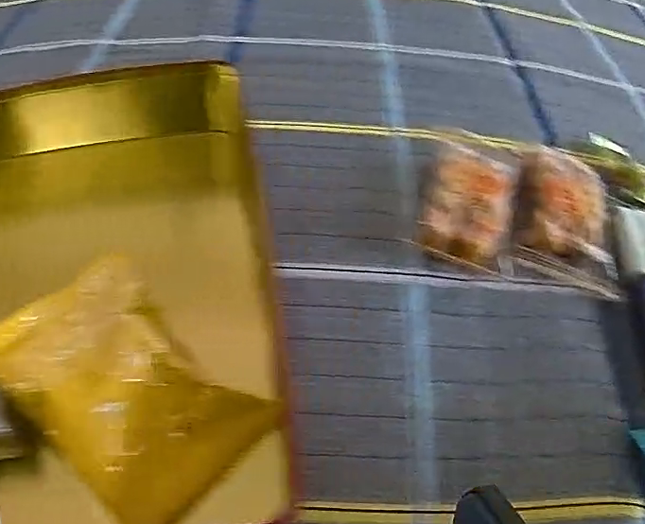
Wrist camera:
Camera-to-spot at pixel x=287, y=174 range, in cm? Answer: 30.4
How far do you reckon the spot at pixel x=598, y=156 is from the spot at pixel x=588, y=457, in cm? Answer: 20.8
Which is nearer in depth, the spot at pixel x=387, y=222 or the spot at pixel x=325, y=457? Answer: spot at pixel x=325, y=457
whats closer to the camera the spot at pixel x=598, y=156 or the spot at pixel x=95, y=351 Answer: spot at pixel x=95, y=351
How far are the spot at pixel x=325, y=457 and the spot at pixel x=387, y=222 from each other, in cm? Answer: 12.5
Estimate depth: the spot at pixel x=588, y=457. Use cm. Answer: 21.1
